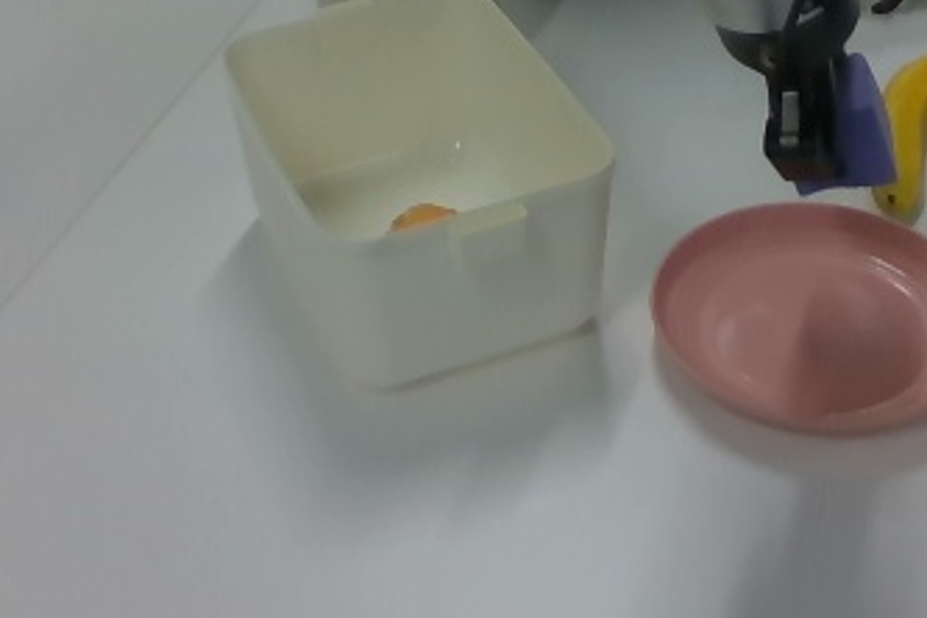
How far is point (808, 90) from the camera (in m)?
0.874
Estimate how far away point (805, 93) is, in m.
0.874
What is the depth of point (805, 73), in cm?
86.0
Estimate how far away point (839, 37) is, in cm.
84.8
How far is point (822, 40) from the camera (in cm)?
84.1
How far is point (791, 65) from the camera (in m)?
0.854
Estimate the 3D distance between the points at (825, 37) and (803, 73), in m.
0.026
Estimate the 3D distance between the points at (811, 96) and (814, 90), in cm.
0.7
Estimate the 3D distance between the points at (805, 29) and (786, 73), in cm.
3.9
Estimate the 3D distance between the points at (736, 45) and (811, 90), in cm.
5.4
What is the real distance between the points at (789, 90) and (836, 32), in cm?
4.6
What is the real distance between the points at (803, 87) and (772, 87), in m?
0.015
